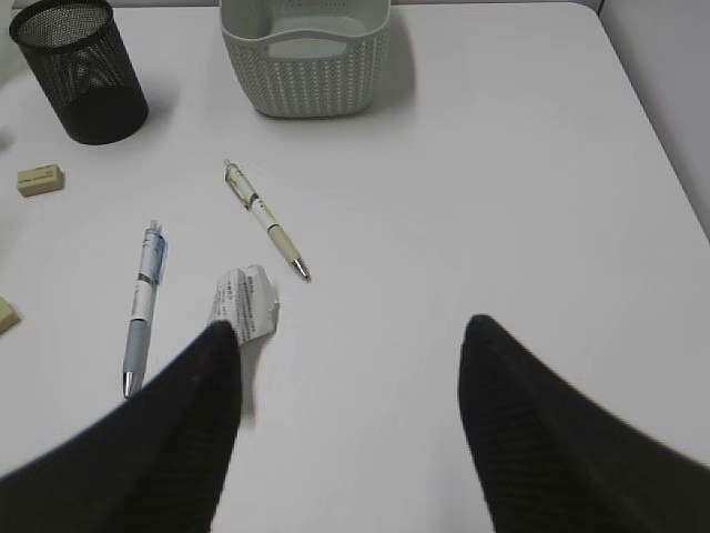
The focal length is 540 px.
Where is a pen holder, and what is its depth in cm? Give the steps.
Pixel: (104, 116)
Opposite edges: (43, 91), (123, 44)
Size in the image = √((123 - 43)² + (91 - 44)²) = 93 px
True size ≈ 7.6 cm
Depth = focal length · true size / size in the image = 540 · 7.6 / 93 = 44.1 cm
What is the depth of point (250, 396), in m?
0.351
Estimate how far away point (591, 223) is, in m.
0.432
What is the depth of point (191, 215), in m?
0.444
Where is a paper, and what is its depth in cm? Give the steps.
Pixel: (245, 297)
Opposite edges: (228, 272), (255, 338)
Size in the image = √((255 - 228)² + (338 - 272)²) = 71 px
True size ≈ 4.9 cm
Depth = focal length · true size / size in the image = 540 · 4.9 / 71 = 37.3 cm
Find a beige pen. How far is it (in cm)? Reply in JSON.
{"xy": [237, 182], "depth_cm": 45.8}
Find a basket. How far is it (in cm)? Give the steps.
Pixel: (306, 58)
Opposite edges: (230, 58), (385, 58)
Size in the image = 385 - 230 = 155 px
True size ≈ 13.3 cm
Depth = focal length · true size / size in the image = 540 · 13.3 / 155 = 46.3 cm
